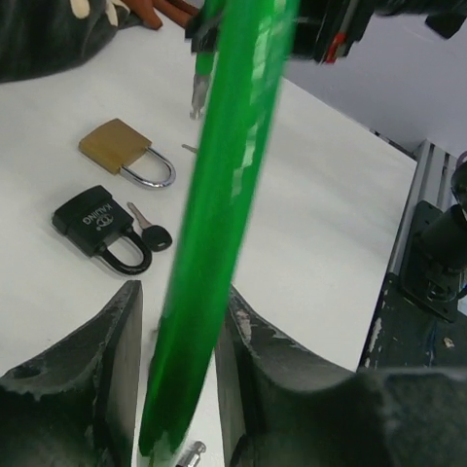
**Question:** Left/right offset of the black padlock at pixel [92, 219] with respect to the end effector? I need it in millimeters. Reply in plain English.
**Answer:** 75 millimeters left to line up with the black padlock at pixel [92, 219].

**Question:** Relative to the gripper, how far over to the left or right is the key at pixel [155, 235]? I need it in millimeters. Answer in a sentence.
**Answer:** My estimate is 24 millimeters left.

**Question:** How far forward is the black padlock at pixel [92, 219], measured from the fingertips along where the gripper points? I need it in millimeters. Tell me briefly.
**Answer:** Close to 160 millimeters.

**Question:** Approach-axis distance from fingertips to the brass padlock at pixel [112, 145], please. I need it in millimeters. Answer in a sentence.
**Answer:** It's 276 millimeters.

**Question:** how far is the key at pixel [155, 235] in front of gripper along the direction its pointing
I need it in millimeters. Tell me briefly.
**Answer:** About 172 millimeters.

